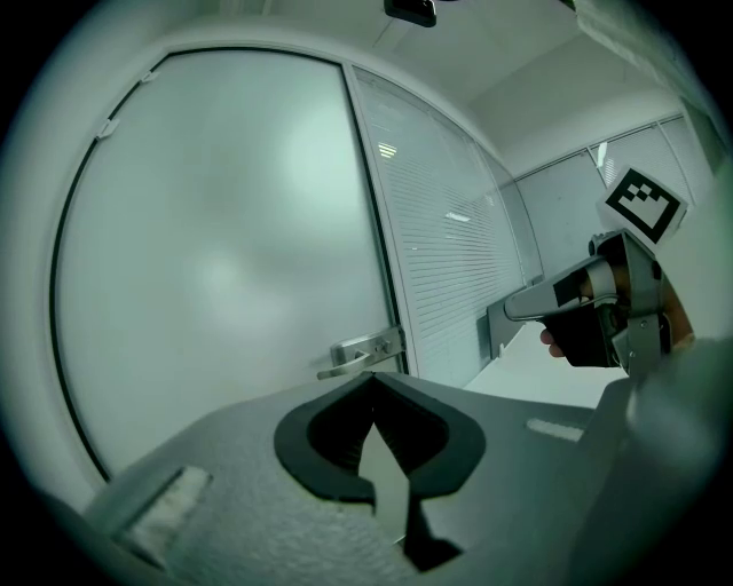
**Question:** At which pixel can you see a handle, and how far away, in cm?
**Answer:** <362, 356>, 35.1 centimetres

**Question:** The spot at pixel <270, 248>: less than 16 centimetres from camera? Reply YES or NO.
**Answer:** NO.

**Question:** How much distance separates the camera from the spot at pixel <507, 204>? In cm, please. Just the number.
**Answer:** 117.2

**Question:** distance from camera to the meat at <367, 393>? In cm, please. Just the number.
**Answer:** Not in this picture.

